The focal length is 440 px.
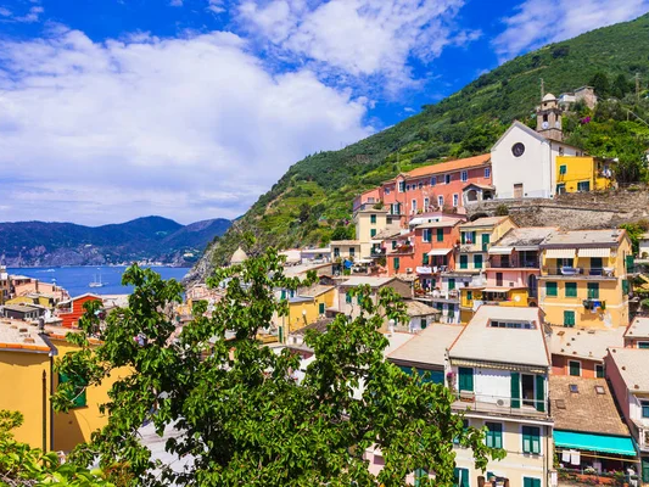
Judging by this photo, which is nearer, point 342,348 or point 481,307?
point 342,348

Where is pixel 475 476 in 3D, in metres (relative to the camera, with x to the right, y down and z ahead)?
(6.11, 9.44, 17.74)

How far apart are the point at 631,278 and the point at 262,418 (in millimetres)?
33524

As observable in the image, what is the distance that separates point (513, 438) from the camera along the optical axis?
17.3 meters

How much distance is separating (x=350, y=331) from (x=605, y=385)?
2044 centimetres

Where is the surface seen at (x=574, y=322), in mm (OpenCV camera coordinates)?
(16314, 5141, 28709)

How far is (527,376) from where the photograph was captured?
17620 millimetres

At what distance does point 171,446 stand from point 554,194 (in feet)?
144

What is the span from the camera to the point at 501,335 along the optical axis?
20.3 meters

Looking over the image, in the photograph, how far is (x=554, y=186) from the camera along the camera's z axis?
42.7 metres

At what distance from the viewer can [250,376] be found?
7.36 m

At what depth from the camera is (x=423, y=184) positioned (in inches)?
2142

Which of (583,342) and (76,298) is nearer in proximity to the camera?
(583,342)

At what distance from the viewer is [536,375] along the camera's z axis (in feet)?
57.2

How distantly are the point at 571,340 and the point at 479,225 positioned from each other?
495 inches

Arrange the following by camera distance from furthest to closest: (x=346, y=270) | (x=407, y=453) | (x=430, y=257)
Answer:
1. (x=346, y=270)
2. (x=430, y=257)
3. (x=407, y=453)

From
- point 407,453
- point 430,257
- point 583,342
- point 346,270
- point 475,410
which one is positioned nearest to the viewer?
point 407,453

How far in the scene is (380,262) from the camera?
150ft

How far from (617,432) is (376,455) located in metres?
9.77

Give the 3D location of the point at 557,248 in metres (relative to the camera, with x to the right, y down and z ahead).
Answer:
(15.74, 0.38, 29.72)

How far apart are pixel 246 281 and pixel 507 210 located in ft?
129

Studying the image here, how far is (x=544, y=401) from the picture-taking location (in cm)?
1717

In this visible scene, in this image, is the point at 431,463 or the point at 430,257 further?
the point at 430,257
